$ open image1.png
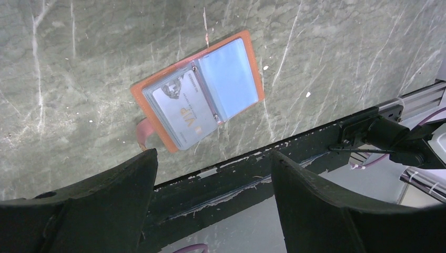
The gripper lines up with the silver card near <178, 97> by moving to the left.
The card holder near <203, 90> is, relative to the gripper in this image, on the left.
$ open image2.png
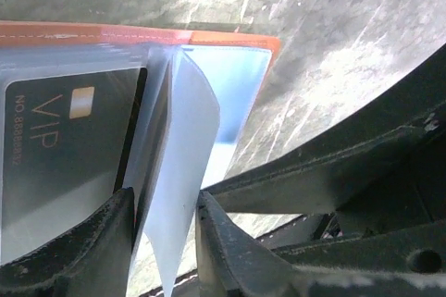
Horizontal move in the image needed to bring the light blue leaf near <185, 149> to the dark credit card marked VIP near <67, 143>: left.
